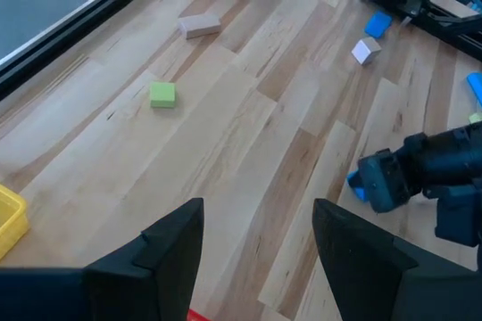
Query: How far away from the viewer does the light green block at 162,89 sit (cm)? Answer in a sentence.
Result: The image puts the light green block at 162,89 at a depth of 37.2 cm.
Query: the depth at the plain tan block at 202,25 (cm)? Answer in a sentence.
Result: The camera is separated from the plain tan block at 202,25 by 44.6 cm.
Query: Ignore everything else; how wide is the light green block at 162,89 (cm)? Answer in a sentence.
Result: The width across the light green block at 162,89 works out to 3.1 cm.
